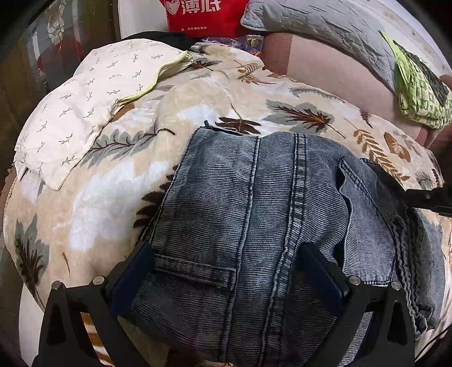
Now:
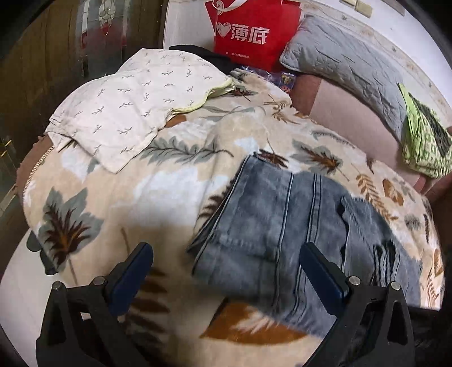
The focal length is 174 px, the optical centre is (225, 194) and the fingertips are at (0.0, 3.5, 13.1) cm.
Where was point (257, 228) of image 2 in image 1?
[204, 235]
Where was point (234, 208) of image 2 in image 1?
[172, 208]
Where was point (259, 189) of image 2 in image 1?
[208, 171]
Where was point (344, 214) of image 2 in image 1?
[345, 185]
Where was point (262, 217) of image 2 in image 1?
[211, 215]
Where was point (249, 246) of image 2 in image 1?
[194, 266]
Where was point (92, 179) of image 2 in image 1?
[40, 202]
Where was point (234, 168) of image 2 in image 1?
[179, 149]
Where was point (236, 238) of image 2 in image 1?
[175, 255]
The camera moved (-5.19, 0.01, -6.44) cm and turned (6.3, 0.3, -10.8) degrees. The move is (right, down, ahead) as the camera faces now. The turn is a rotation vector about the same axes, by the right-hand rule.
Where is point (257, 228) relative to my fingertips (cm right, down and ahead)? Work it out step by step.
Match in image 1: (204, 235)
Lens distortion: small
Corrected for the turn = (204, 235) rotated by (-6.3, -0.3, 10.8) degrees = (193, 251)
Disparity in x = 193 - 257 = -64 px
Pixels from centre = 193 - 225 = -32 px
Depth = (focal length · move right - pixels from centre · move ahead) / disparity = (174 · (-5.19) - (-32) · (-6.44)) / (-64) = (-903.06 - 206.08) / (-64) = -1109.14 / (-64) = 17.3 cm
Right of the camera ≈ 3.3 cm
Down from the camera ≈ 3.5 cm
Offset = (right, down, depth) - fingertips = (3.3, 3.5, 17.3) - (0.0, 3.5, 13.1) = (3.3, 0.0, 4.2) cm
Between the fingers? no
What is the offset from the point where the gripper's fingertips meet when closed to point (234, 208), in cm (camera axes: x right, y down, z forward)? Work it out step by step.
Match in image 1: (172, 208)
Lens distortion: small
Corrected for the turn = (172, 208) rotated by (-6.3, -0.3, 10.8) degrees = (167, 217)
Disparity in x = 167 - 234 = -67 px
Pixels from centre = 167 - 225 = -58 px
Depth = (focal length · move right - pixels from centre · move ahead) / disparity = (174 · (-5.19) - (-58) · (-6.44)) / (-67) = (-903.06 - 373.52) / (-67) = -1276.58 / (-67) = 19.1 cm
Right of the camera = (x - centre x) · depth / focal length = (234 - 225) · 19.1 / 174 = 1.0 cm
Down from the camera = (y - centre y) · depth / focal length = (208 - 194) · 19.1 / 174 = 1.5 cm
Offset = (right, down, depth) - fingertips = (1.0, 1.5, 19.1) - (0.0, 3.5, 13.1) = (1.0, -2.0, 6.0) cm
Between the fingers? no
